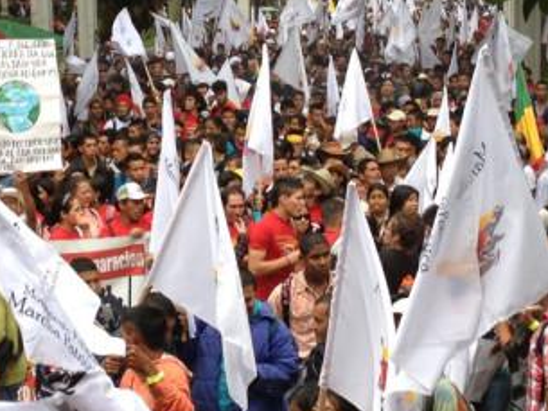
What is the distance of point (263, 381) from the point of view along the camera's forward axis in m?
8.53

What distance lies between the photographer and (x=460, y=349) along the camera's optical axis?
695cm

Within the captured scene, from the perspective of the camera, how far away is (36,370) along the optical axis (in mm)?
7728

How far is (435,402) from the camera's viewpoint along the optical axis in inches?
303

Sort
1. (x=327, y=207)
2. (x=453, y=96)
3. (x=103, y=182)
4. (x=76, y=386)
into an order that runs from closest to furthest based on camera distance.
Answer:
1. (x=76, y=386)
2. (x=327, y=207)
3. (x=103, y=182)
4. (x=453, y=96)

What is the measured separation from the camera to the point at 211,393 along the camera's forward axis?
8.67 m

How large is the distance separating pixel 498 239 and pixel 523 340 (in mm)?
1415

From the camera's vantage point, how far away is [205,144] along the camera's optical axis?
8.99m

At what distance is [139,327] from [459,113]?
15.6 m

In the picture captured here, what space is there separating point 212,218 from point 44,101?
388 centimetres

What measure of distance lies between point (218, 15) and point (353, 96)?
2113cm

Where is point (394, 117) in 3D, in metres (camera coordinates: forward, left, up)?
(18.77, -1.02, 0.75)

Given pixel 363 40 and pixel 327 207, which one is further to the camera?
pixel 363 40

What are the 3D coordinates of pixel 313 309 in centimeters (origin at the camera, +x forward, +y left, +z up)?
(933, -17, -44)

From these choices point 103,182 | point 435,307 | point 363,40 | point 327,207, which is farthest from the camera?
point 363,40

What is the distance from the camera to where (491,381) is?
865 cm

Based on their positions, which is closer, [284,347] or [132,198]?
[284,347]

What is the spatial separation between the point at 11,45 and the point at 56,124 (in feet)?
2.46

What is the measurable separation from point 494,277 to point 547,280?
0.17m

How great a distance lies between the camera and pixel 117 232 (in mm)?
12213

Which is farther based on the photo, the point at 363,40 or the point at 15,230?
the point at 363,40

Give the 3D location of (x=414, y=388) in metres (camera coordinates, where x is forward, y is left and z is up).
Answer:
(6.71, -0.42, -0.55)

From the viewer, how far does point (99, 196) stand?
14147 mm
